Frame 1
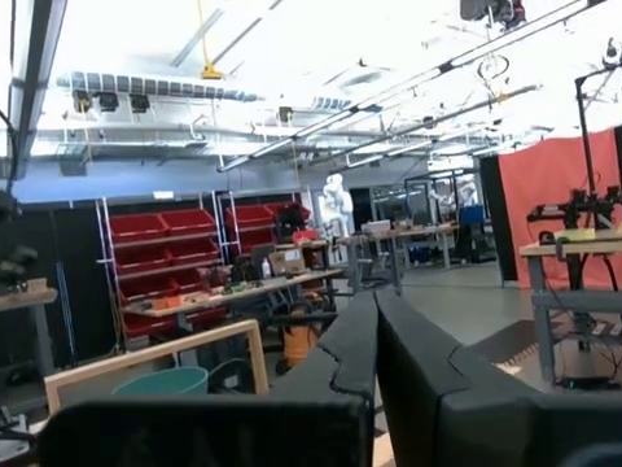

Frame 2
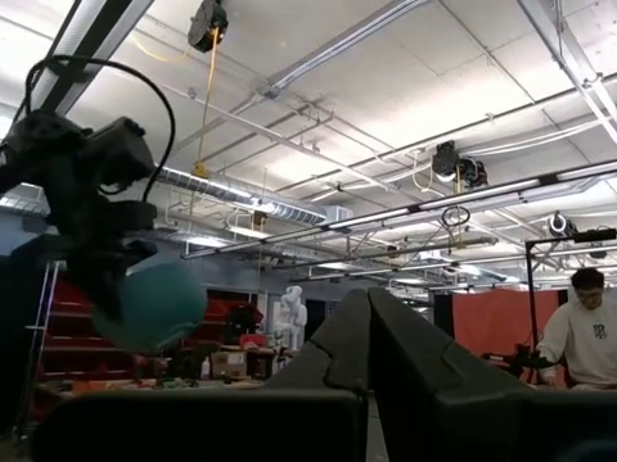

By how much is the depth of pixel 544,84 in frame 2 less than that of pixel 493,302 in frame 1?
1.10 meters
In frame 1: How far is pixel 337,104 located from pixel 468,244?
2.65 meters
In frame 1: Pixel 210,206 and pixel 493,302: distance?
3.06 meters
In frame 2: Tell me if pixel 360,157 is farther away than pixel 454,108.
yes
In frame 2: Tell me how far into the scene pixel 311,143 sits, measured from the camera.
3.80 meters
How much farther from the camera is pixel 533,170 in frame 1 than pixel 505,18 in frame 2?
1.65 meters
